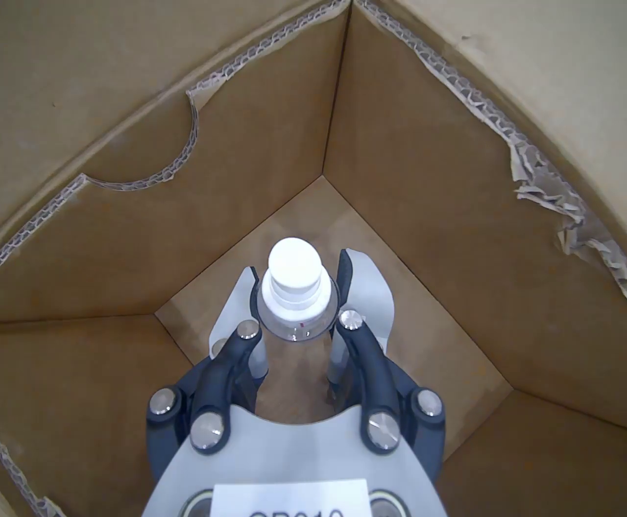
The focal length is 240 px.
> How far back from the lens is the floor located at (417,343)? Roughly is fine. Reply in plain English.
The camera sees the floor located at (417,343) at a depth of 22 cm.
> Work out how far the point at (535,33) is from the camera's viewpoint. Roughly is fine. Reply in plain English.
From the viewpoint of this photo, the point at (535,33) is 9 cm away.
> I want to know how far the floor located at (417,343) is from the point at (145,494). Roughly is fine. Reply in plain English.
The point at (145,494) lies at a distance from the floor located at (417,343) of about 22 cm.
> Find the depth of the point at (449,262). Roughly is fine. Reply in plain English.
By my estimate, the point at (449,262) is 17 cm from the camera.
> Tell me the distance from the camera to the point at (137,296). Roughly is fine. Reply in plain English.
From the viewpoint of this photo, the point at (137,296) is 18 cm away.
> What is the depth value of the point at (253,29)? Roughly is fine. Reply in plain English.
From where the picture was taken, the point at (253,29) is about 9 cm away.
